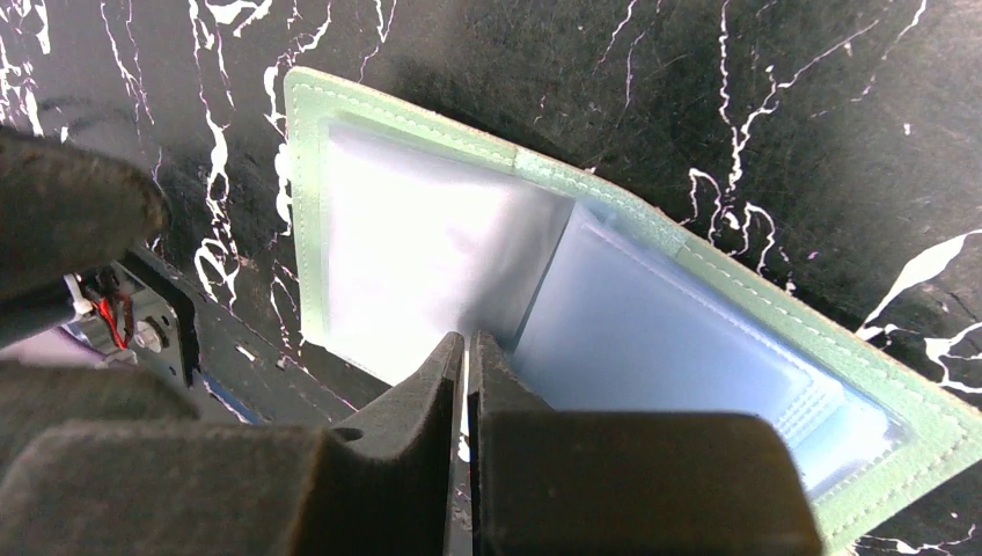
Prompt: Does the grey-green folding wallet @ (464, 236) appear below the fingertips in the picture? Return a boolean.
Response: false

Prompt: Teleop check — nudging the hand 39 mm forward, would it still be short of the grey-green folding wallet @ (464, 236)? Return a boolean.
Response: false

